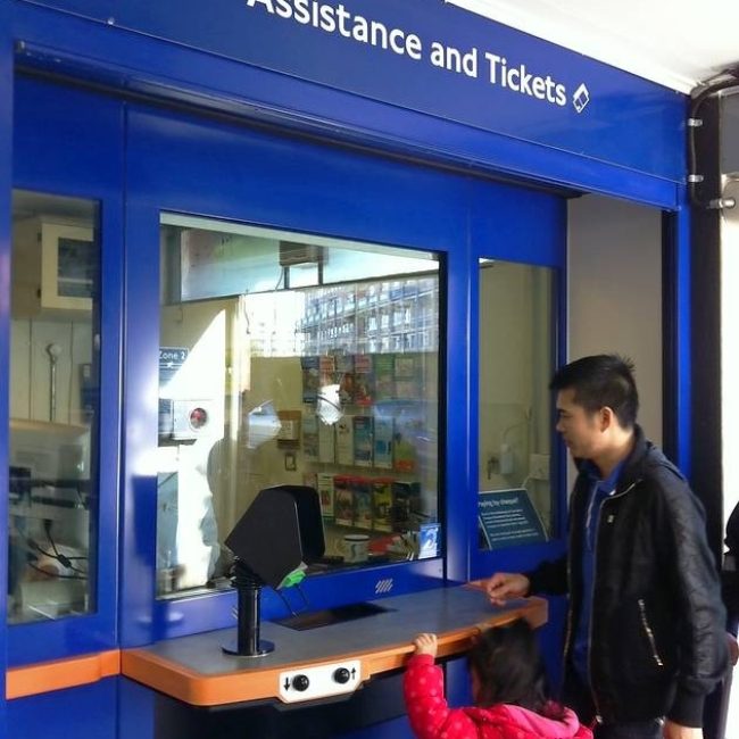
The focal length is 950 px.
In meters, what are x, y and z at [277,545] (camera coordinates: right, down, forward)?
(-0.21, 0.40, 2.15)

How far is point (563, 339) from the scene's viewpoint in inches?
142

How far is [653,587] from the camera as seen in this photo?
7.56 ft

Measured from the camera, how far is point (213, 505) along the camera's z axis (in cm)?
250

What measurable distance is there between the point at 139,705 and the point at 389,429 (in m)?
1.14

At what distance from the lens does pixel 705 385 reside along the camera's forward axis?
10.9 ft

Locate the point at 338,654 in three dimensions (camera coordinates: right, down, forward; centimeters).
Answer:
(-7, 64, 212)

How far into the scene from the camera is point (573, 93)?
9.14ft

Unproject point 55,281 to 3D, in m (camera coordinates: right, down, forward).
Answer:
(-0.72, -0.20, 2.18)

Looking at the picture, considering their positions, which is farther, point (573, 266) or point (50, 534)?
point (573, 266)

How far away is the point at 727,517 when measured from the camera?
3297mm

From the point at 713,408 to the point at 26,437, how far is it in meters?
2.28

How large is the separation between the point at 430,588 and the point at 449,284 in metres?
0.96

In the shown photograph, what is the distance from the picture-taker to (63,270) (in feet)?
7.18

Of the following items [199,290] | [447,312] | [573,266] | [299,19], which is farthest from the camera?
[573,266]

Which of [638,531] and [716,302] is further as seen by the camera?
[716,302]

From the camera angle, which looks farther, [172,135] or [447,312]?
[447,312]

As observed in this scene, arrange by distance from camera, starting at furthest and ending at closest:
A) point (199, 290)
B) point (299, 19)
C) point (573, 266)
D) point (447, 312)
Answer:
point (573, 266) → point (447, 312) → point (199, 290) → point (299, 19)

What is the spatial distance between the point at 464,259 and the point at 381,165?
1.48 feet

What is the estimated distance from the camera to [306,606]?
2.60 m

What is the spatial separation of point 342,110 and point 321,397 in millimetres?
940

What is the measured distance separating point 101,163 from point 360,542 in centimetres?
134

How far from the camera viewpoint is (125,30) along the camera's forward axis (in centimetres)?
178
